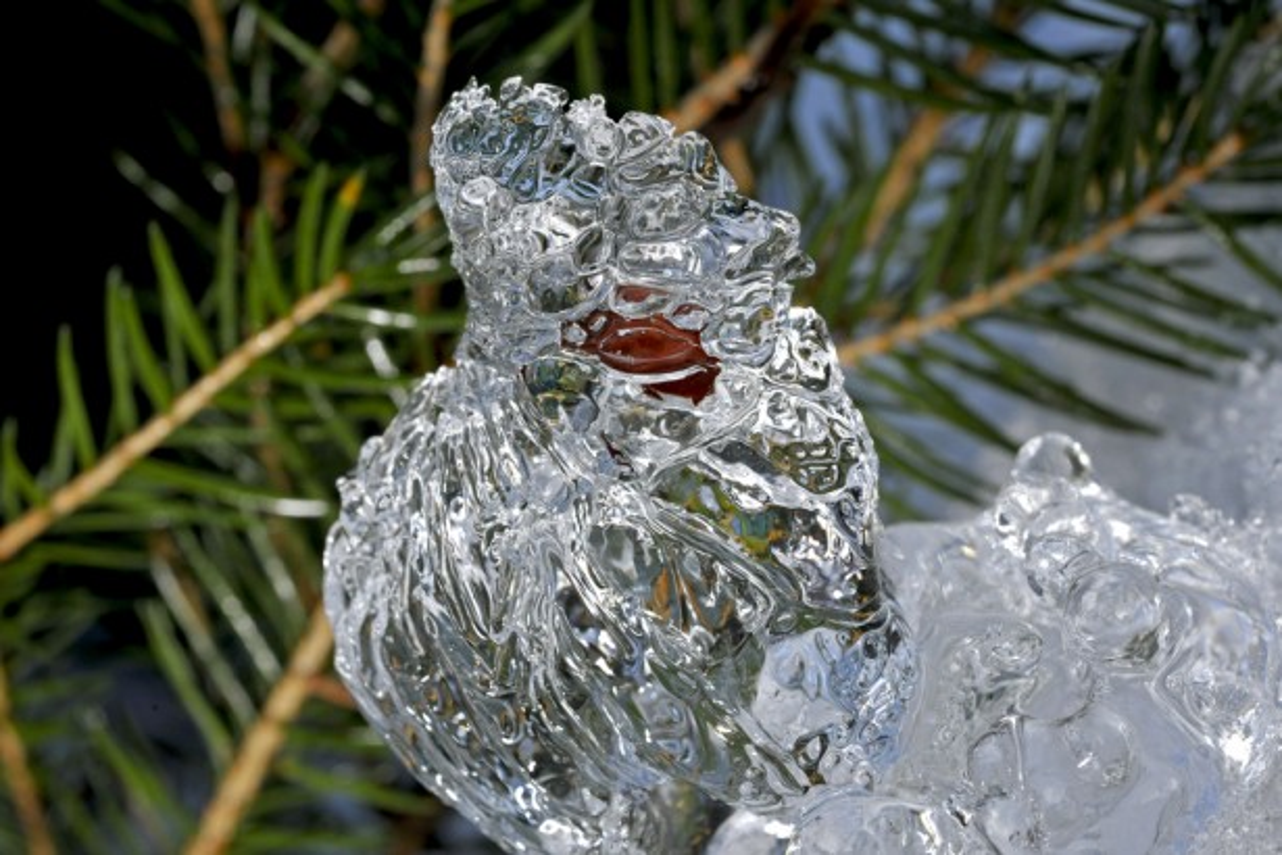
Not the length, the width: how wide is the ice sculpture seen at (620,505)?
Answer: ~62 mm
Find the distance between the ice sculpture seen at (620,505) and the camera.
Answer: ~263 mm
